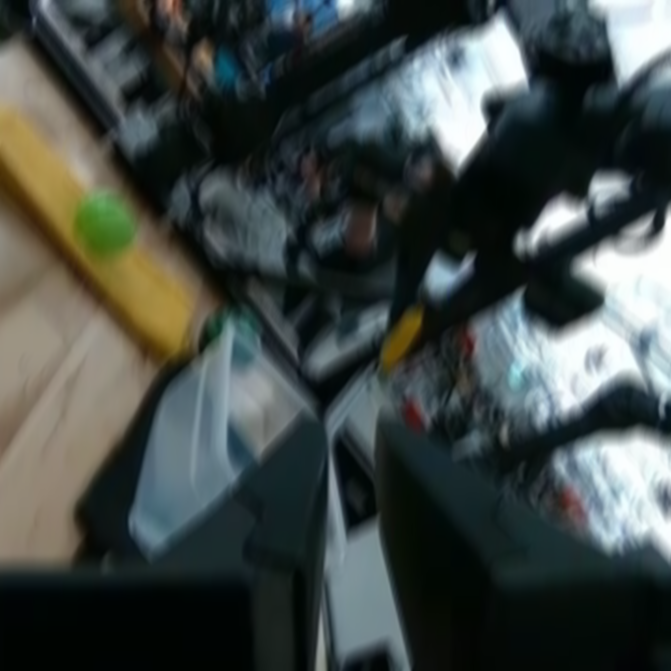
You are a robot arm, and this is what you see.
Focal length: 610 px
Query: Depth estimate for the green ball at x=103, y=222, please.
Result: 48.4 cm.
